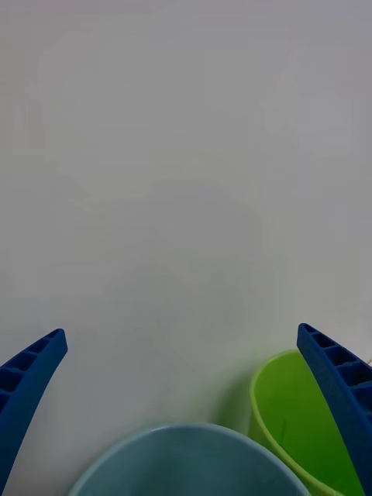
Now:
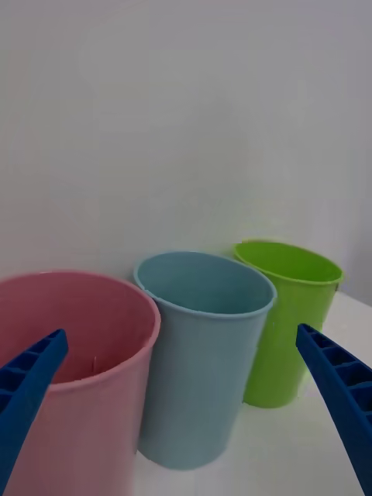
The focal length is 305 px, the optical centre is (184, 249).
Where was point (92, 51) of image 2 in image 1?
out of view
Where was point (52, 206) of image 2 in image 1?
out of view
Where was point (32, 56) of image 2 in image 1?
out of view
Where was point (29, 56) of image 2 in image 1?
out of view
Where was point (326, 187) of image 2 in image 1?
out of view
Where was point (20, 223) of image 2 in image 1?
out of view
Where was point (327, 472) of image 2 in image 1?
out of view
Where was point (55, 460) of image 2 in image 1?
out of view
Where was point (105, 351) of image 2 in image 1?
out of view
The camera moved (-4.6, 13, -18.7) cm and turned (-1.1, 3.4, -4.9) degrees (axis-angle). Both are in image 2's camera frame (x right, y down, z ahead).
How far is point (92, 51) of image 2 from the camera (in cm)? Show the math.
Same point in image 1: out of view, so can't triangulate
Depth ≈ 29.3 cm
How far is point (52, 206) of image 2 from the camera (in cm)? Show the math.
Same point in image 1: out of view, so can't triangulate
Depth ≈ 31.4 cm
